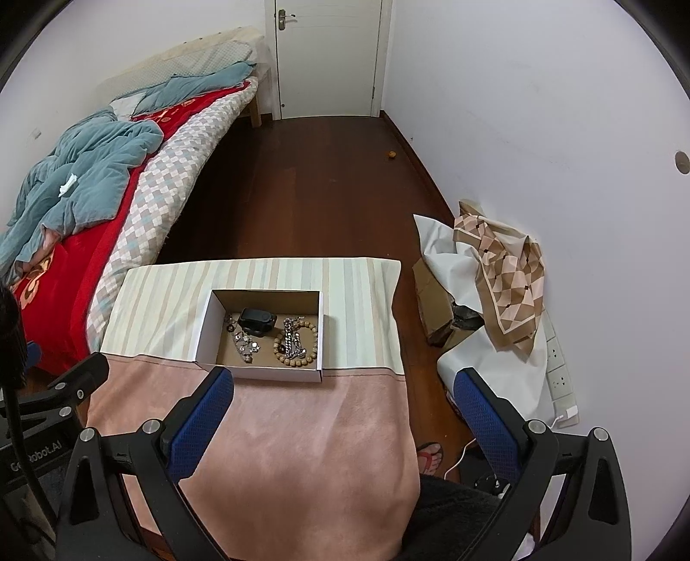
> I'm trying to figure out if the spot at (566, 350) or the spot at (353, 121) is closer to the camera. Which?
spot at (566, 350)
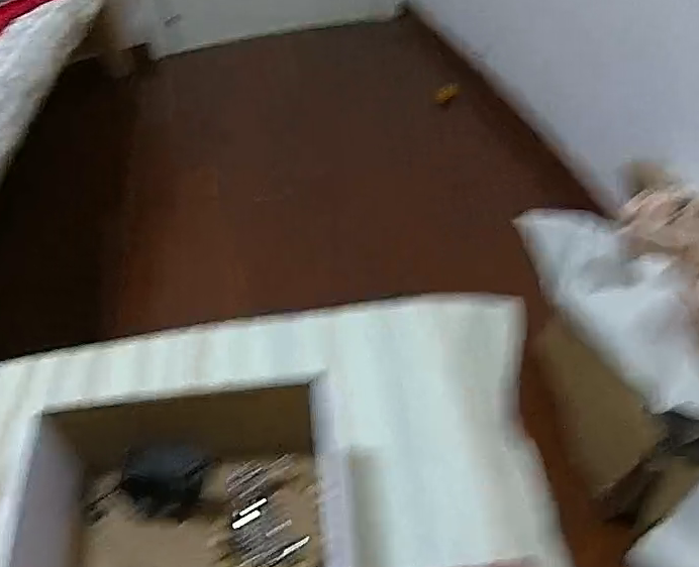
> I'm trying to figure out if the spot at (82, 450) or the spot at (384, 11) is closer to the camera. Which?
spot at (82, 450)
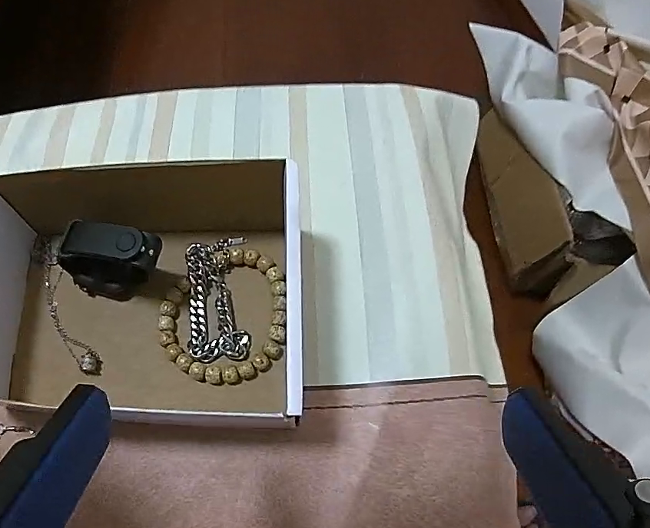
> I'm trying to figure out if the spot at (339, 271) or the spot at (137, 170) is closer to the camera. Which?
spot at (137, 170)
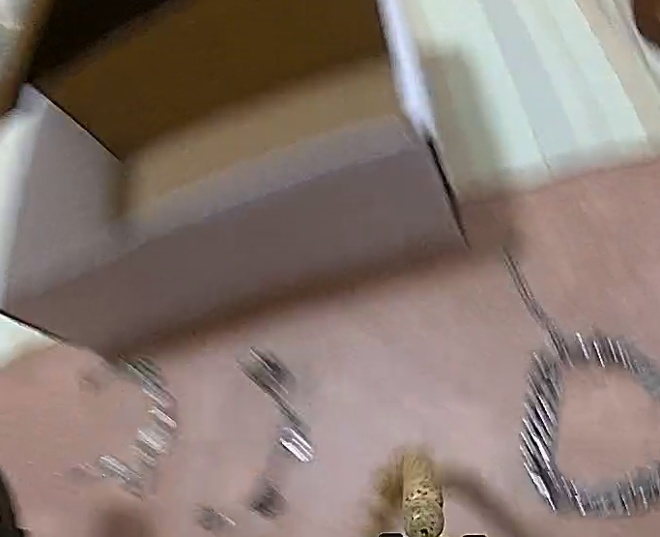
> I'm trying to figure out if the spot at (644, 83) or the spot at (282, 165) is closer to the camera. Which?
spot at (282, 165)
